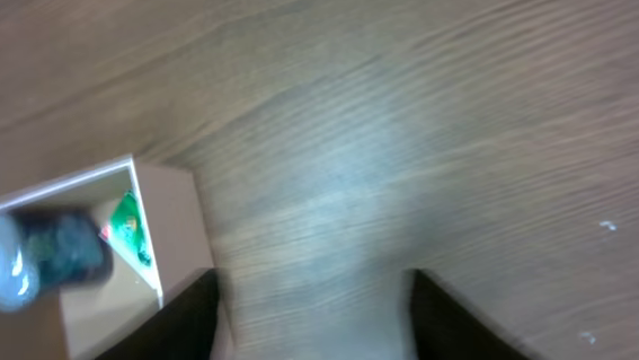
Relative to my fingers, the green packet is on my left.
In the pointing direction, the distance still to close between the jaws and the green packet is 22.6 cm.
